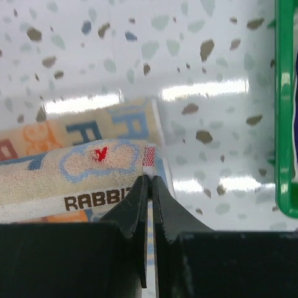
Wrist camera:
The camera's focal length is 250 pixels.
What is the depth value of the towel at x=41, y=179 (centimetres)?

~16.1 centimetres

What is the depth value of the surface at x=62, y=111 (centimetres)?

~32.7 centimetres

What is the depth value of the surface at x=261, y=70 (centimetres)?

~27.9 centimetres

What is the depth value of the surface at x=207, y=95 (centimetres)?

~29.4 centimetres

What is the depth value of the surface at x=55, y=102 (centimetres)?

~32.6 centimetres

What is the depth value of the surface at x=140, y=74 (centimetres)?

~30.2 centimetres

